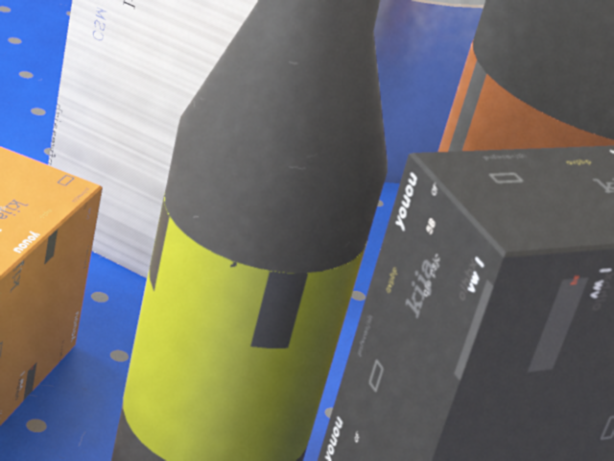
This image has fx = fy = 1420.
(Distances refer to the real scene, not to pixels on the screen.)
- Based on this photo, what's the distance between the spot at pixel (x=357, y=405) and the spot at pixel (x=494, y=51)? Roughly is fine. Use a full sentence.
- Measured point to point, the spot at pixel (x=357, y=405) and the spot at pixel (x=494, y=51) are 13 cm apart.
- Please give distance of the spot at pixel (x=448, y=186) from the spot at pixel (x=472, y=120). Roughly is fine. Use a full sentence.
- The spot at pixel (x=448, y=186) and the spot at pixel (x=472, y=120) sit about 12 cm from each other.
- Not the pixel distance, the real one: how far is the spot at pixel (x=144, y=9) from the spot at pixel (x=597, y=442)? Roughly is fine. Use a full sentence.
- distance from the spot at pixel (x=144, y=9) to the spot at pixel (x=597, y=442) is roughly 25 cm
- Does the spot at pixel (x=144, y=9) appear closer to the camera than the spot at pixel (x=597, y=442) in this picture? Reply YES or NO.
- NO
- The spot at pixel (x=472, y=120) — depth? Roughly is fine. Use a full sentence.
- Along the camera's viewing axis, the spot at pixel (x=472, y=120) is 44 cm out.
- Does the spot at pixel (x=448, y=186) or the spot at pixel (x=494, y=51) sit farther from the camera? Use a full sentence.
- Between the spot at pixel (x=448, y=186) and the spot at pixel (x=494, y=51), the greater distance from the camera belongs to the spot at pixel (x=494, y=51).
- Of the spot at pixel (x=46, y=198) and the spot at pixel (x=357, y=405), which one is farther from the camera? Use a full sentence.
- Depth comparison of the spot at pixel (x=357, y=405) and the spot at pixel (x=46, y=198): the farther is the spot at pixel (x=46, y=198).
